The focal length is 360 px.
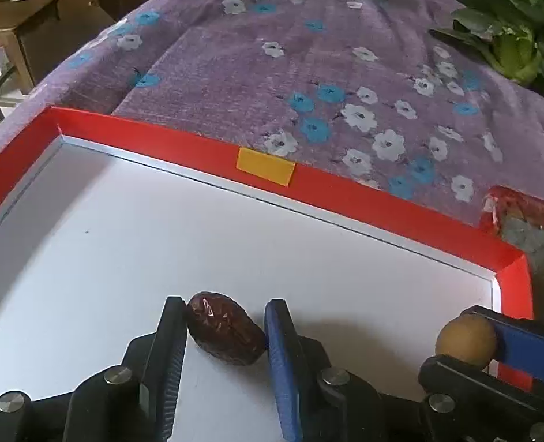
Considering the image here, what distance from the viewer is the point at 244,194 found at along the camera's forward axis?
17.0 cm

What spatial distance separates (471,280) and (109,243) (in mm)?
176

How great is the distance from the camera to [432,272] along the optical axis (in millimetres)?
159

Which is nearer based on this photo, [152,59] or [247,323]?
[247,323]

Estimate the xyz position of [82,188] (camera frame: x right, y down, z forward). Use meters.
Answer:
(-0.095, -0.017, 0.160)

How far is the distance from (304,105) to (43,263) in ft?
0.583

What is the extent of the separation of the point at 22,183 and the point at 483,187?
277 mm

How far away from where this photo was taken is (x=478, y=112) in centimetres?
25.1

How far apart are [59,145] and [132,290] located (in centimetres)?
10.2

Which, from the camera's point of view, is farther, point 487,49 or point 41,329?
point 487,49

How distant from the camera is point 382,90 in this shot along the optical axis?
0.804 ft

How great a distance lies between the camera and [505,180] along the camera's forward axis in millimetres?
214

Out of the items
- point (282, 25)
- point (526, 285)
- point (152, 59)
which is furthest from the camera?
point (282, 25)

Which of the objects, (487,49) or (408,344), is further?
(487,49)

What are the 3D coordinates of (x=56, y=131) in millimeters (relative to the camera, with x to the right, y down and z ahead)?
(-121, -52, 170)

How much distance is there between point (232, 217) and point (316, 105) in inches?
4.19

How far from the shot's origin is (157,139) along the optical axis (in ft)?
0.524

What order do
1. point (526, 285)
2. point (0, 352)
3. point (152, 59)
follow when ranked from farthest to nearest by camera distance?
point (152, 59), point (526, 285), point (0, 352)

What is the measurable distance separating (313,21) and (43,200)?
0.898 ft

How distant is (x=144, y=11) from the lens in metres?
0.257

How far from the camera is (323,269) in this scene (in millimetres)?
153

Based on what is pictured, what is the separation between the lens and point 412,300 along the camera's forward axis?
0.491 feet

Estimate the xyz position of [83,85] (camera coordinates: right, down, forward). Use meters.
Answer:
(-0.121, -0.091, 0.197)
